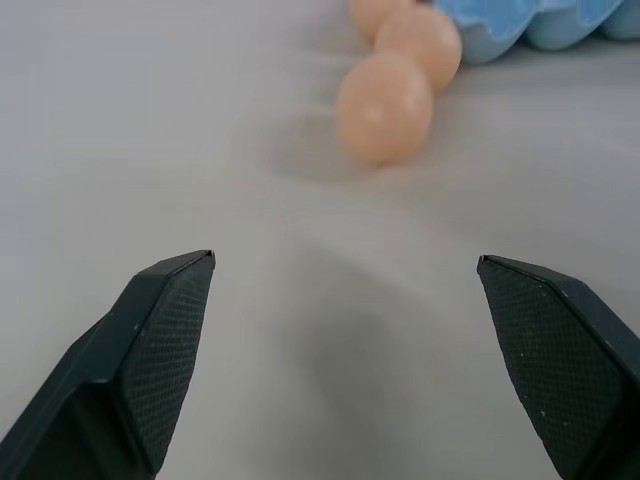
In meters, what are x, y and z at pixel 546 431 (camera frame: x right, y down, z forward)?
(0.042, 0.036, 0.073)

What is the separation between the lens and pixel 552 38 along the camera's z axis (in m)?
0.202

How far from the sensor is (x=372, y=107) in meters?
0.148

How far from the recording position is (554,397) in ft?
0.232

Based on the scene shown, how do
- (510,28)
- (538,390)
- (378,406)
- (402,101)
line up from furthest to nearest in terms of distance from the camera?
(510,28), (402,101), (378,406), (538,390)

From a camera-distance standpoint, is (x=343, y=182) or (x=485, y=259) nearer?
(x=485, y=259)

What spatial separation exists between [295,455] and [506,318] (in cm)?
5.7

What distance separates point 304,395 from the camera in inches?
4.05

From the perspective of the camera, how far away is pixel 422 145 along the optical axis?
172mm

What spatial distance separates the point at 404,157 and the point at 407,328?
7.6cm

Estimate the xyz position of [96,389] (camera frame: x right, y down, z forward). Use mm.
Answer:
(-32, 21, 56)

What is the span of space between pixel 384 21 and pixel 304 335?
17.6cm

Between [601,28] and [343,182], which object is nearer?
[343,182]

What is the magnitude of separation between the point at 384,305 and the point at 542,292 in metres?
0.053

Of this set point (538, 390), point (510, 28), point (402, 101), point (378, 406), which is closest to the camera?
point (538, 390)

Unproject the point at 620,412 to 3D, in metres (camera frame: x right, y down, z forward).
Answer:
(0.044, 0.025, 0.057)

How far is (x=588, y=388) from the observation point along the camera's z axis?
0.207ft

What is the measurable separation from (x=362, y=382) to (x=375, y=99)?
0.101m

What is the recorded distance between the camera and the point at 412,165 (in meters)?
0.164

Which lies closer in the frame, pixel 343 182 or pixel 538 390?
pixel 538 390

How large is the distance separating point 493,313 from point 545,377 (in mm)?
22

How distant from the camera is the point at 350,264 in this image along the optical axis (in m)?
0.133

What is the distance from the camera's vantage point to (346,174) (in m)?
0.164
